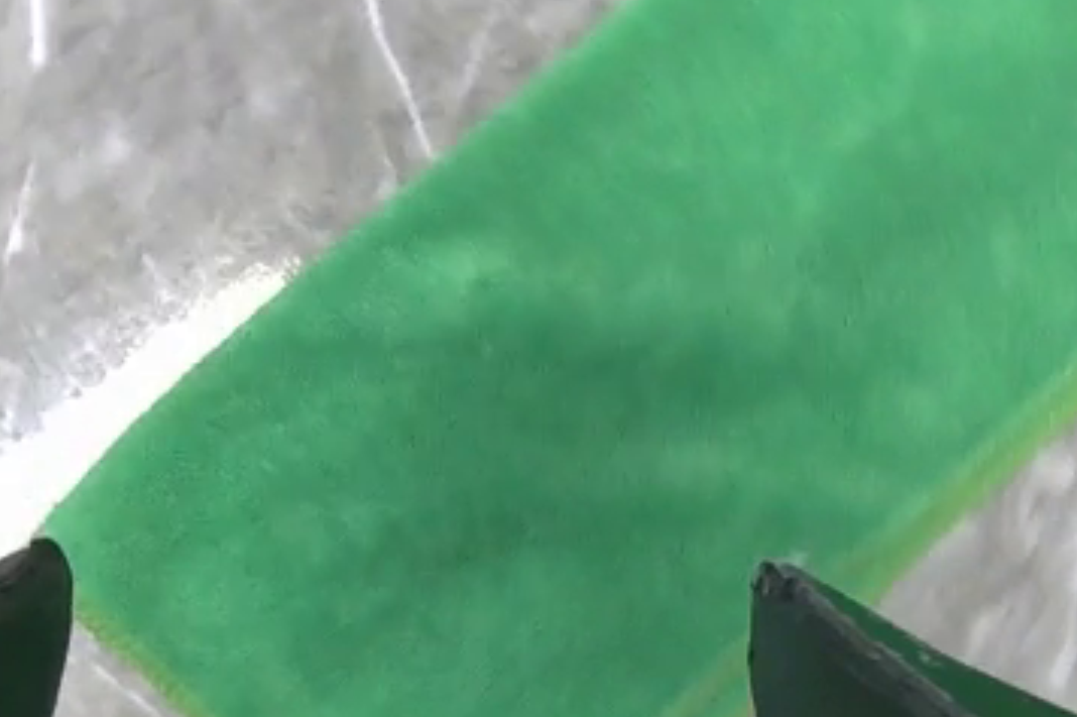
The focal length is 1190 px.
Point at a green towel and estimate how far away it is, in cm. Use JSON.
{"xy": [875, 186], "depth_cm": 28.8}
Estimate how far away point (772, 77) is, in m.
0.286
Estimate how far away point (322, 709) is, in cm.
28.5
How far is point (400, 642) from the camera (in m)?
0.283
